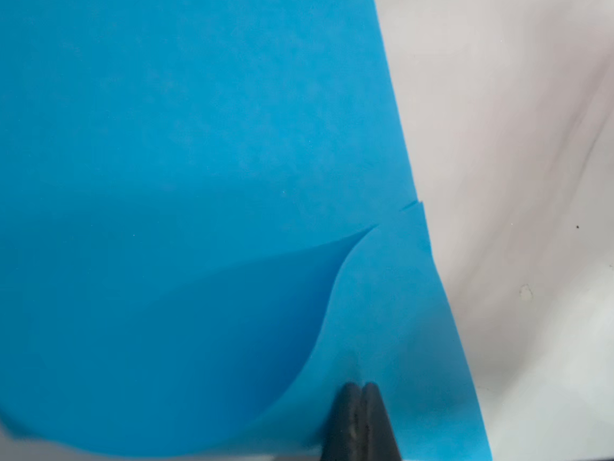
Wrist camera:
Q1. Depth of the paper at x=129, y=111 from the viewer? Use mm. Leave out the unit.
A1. 67

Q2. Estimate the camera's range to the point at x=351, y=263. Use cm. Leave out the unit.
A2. 9.6

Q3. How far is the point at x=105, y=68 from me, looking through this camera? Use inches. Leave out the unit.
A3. 2.6

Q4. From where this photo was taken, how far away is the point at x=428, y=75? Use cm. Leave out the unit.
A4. 10.4

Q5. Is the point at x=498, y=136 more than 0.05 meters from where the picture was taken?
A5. yes

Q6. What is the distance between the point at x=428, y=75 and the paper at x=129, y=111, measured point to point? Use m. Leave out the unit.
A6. 0.082

